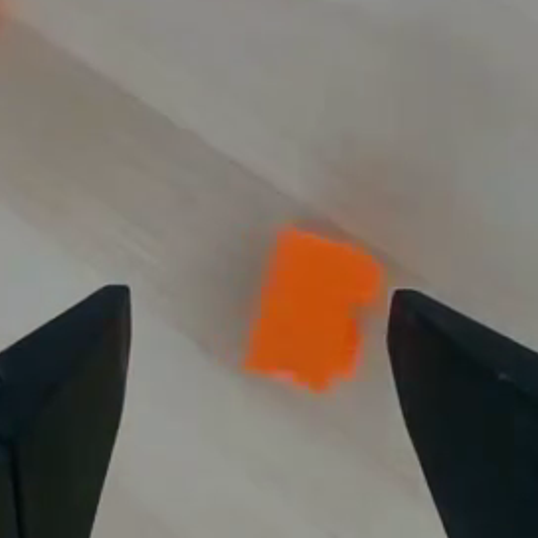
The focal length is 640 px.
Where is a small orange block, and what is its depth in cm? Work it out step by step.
Position in the image: (323, 279)
Opposite edges: (293, 381), (334, 242)
Apparent size = sqrt((334 - 293)**2 + (381 - 242)**2) = 145 px
True size ~ 3.5 cm
Distance from the camera = focal length * true size / apparent size = 640 * 3.5 / 145 = 15.4 cm
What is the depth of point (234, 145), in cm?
17.3
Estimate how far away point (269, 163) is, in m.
0.170
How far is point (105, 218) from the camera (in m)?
0.182
